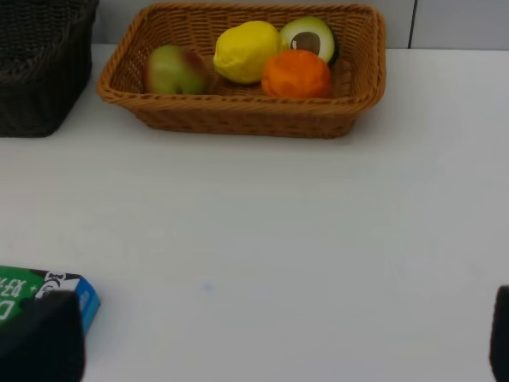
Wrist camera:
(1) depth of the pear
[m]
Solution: 0.528 m
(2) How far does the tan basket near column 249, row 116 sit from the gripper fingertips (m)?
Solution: 0.416 m
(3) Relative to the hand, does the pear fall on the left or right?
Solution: left
